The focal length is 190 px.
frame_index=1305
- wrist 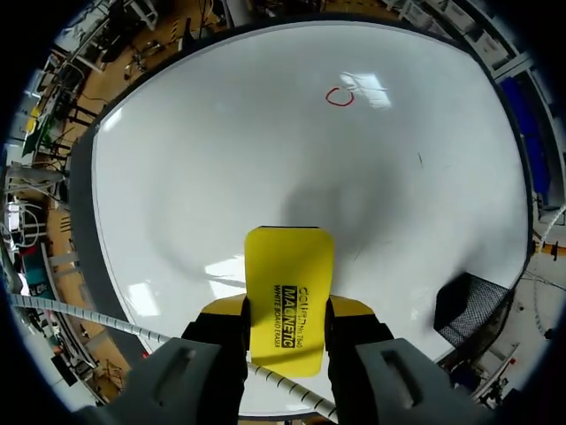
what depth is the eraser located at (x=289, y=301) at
9.0cm.

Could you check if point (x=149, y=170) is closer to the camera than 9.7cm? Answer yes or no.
No.

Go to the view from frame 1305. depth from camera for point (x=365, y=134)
16.3cm.

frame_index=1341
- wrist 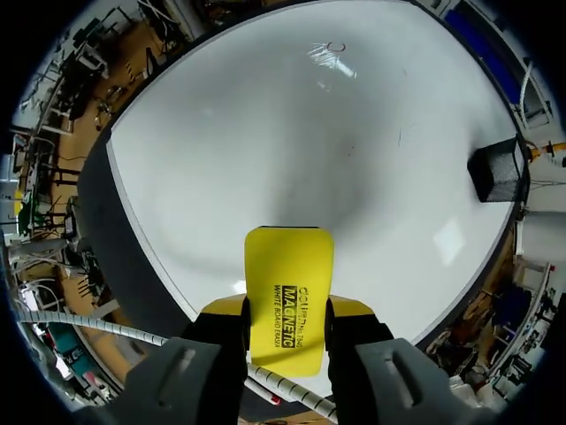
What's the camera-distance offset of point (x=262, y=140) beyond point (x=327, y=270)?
9.3cm.

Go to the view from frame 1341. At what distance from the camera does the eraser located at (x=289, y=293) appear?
9.1cm.

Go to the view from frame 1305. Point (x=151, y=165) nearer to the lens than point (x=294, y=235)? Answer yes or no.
No.

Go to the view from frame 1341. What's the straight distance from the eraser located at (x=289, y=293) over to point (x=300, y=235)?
3.1cm.

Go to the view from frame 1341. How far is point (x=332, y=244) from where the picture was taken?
9.6cm.

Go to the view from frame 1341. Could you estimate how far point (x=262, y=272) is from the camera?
9.2cm.

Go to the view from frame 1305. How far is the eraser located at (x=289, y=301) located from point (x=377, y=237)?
11.8cm.

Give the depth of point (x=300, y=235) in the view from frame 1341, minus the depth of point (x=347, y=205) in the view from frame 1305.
-7.2cm.

